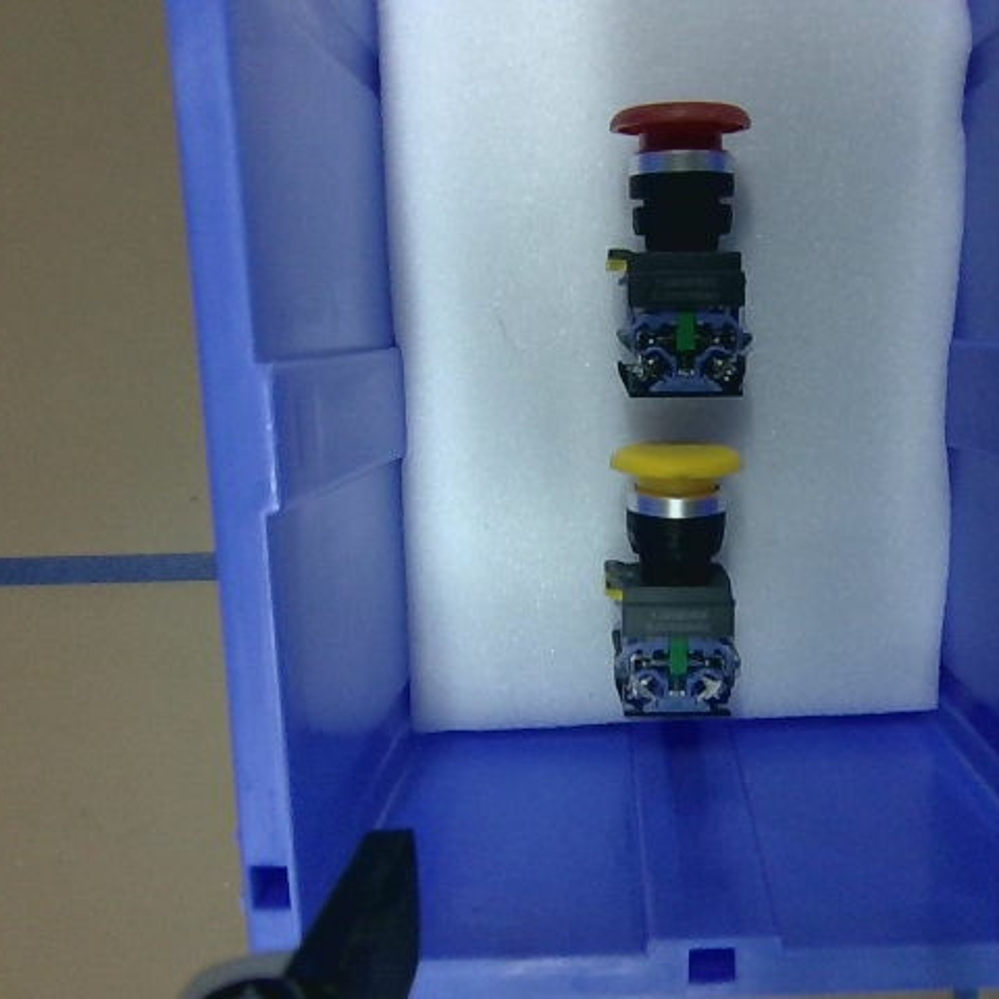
In the horizontal range covered by the white foam near [502, 88] and the yellow cap near [669, 469], is the yellow cap near [669, 469] at the right or left end? Right
Working rightmost-first in the camera view, which should be grasped before the other, the white foam near [502, 88] or the yellow cap near [669, 469]? The yellow cap
In a top-to-bottom list of what's in the photo, would the yellow cap near [669, 469] be placed after the white foam near [502, 88]? Yes
